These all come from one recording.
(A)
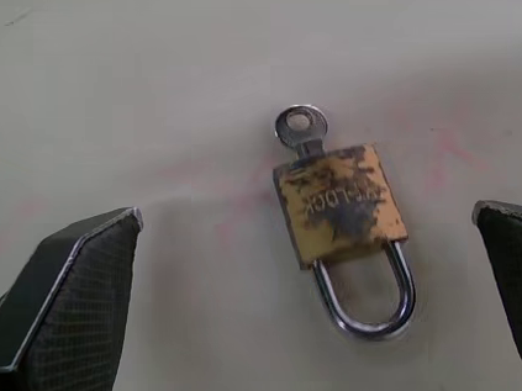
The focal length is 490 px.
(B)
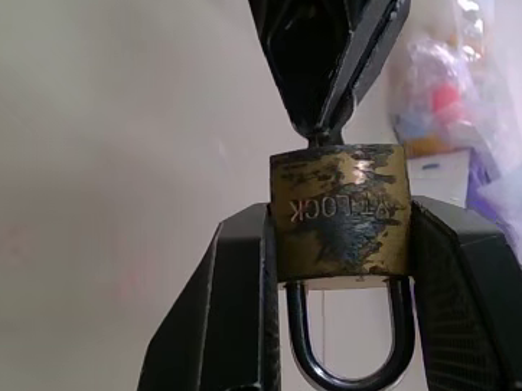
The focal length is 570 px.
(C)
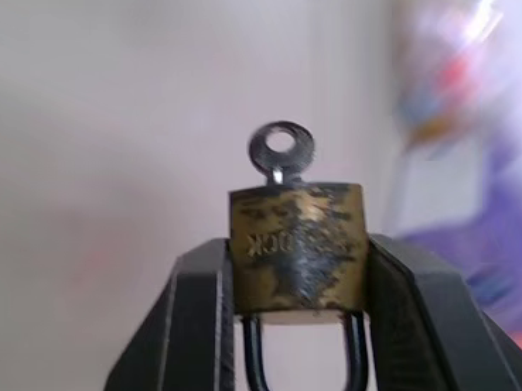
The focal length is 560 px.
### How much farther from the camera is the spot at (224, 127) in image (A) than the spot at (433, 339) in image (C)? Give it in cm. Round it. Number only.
5

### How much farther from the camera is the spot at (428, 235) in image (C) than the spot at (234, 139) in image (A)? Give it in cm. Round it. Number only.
25

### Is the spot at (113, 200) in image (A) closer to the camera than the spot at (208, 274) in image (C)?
No.

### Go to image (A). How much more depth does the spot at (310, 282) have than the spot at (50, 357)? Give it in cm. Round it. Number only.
4

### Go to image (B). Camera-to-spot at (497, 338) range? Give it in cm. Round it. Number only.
6

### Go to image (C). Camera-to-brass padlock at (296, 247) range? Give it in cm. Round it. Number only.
9

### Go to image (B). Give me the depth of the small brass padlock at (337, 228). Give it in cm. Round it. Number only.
9

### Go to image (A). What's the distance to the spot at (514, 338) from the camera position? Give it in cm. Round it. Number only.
8

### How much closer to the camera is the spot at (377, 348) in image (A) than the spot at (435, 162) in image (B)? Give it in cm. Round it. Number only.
39

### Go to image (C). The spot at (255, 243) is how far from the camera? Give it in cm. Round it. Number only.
9

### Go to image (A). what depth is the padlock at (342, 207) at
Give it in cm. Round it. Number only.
10

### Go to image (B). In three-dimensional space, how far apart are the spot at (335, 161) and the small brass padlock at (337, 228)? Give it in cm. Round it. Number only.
1

